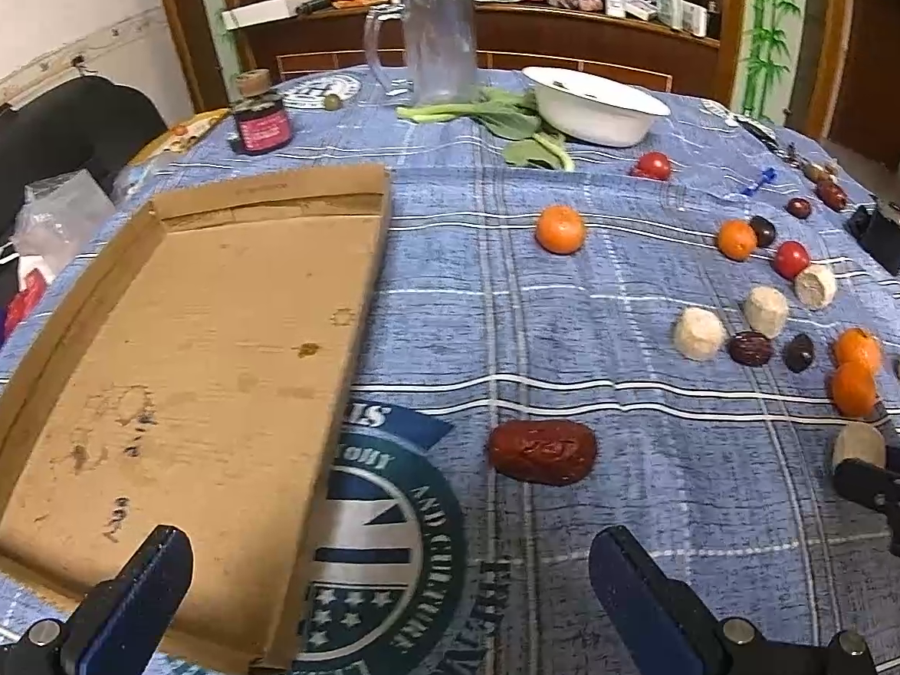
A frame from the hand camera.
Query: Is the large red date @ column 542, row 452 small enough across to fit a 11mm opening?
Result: no
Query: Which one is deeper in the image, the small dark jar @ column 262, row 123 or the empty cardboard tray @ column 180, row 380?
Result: small dark jar
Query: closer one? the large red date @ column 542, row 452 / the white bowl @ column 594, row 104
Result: large red date
